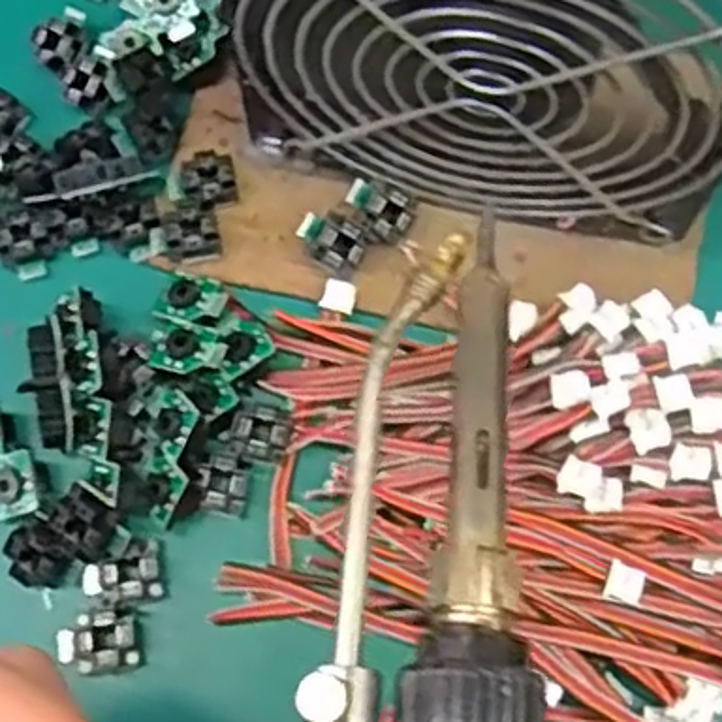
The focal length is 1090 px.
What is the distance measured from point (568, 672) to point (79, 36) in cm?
21.5

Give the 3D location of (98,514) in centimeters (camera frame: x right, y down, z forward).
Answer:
(-6.0, 3.5, 25.8)

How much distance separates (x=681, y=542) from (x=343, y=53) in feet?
0.438

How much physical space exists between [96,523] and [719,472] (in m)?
0.142

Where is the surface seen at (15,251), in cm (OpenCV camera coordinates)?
(-9.1, -2.9, 29.2)

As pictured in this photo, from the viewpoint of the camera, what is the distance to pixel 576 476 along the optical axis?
0.244 m

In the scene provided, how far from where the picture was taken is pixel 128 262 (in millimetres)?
294

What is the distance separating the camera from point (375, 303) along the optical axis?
0.290m

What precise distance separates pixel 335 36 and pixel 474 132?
43 mm

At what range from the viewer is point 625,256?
11.58 inches

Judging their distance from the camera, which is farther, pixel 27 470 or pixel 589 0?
pixel 27 470

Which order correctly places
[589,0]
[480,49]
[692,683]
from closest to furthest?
[589,0] → [480,49] → [692,683]

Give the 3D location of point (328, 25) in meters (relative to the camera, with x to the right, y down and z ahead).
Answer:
(-0.007, -0.071, 0.228)

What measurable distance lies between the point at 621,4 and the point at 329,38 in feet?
0.207

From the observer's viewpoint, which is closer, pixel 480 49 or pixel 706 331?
pixel 480 49

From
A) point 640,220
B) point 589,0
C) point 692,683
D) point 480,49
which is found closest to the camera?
point 589,0

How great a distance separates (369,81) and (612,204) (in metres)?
0.071

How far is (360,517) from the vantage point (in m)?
0.152

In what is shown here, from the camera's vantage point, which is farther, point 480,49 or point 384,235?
point 384,235

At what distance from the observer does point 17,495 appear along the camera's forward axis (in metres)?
0.268

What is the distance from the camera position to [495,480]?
154 mm

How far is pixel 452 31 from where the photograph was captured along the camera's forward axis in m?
0.223

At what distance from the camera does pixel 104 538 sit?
25.9cm
